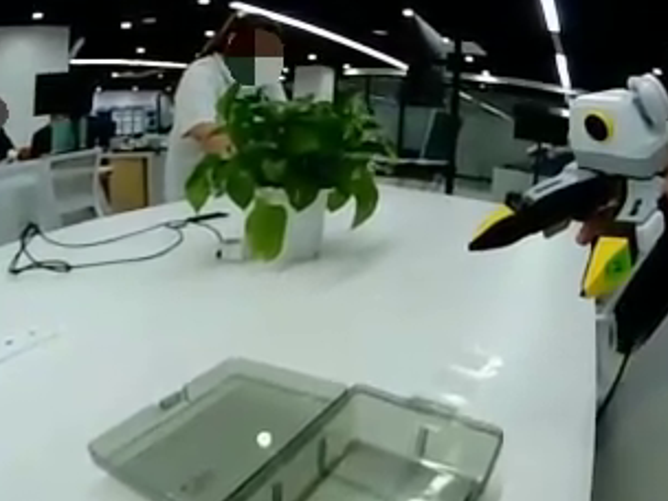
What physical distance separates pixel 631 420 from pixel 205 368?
399 millimetres

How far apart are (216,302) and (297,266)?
0.631 ft

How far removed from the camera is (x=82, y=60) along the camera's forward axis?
4.79 metres

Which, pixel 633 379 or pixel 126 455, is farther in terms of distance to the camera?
pixel 633 379

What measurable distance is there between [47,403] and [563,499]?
43.4 centimetres

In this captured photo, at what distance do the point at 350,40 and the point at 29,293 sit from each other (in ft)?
17.59

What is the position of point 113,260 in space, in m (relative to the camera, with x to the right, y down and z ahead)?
(-0.396, 0.004, 0.770)

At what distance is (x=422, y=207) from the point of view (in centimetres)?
150.2

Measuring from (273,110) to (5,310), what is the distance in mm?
509

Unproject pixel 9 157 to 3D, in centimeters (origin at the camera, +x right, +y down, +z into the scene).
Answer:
(-262.0, -91.1, 308.7)

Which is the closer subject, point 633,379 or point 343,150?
point 633,379

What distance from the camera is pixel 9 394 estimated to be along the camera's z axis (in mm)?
344

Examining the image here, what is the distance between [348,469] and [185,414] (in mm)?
126

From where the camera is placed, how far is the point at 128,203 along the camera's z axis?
444.0cm

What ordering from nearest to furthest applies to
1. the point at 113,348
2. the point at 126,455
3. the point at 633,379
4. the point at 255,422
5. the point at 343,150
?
the point at 126,455, the point at 255,422, the point at 633,379, the point at 113,348, the point at 343,150

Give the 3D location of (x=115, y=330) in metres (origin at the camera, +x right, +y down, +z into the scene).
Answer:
(-0.254, 0.084, 0.491)

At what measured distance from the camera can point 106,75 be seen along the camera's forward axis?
502.9 cm

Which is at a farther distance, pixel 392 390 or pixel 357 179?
pixel 357 179

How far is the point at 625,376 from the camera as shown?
38.1 centimetres

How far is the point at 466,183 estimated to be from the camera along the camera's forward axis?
5344 millimetres

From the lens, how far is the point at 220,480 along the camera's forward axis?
242 mm

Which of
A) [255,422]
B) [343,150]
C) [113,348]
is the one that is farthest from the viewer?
[343,150]

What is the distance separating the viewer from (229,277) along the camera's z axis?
2.255ft
